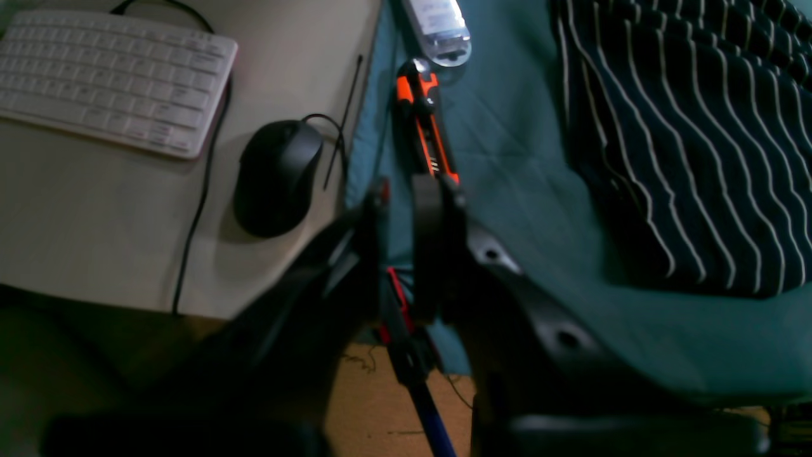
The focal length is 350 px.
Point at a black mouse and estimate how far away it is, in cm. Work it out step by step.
Position in the image: (276, 174)
Endpoints: (262, 237), (289, 120)
Apparent size = sqrt((289 - 262)**2 + (237 - 120)**2) = 120 px
Actual size ~ 10.4 cm
Distance = focal length * actual size / apparent size = 350 * 10.4 / 120 = 30.3 cm
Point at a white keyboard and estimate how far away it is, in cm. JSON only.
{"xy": [108, 76], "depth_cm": 31.7}
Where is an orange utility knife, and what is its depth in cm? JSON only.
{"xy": [424, 120], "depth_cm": 31.3}
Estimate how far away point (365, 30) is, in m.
0.36
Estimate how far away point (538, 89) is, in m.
0.34
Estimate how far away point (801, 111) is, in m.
0.34
